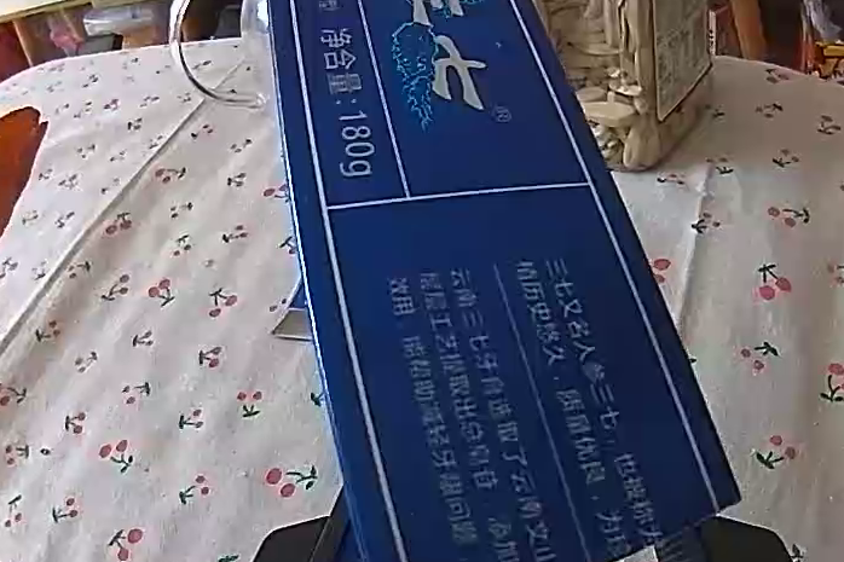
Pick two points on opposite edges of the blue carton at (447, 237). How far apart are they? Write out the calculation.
True size ≈ 4.1 cm
Endpoints: (306, 292), (610, 175)
Size in the image = √((610 - 306)² + (292 - 175)²) = 326 px
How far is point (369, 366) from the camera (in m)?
0.08
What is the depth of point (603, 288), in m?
0.09
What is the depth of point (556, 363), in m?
0.08
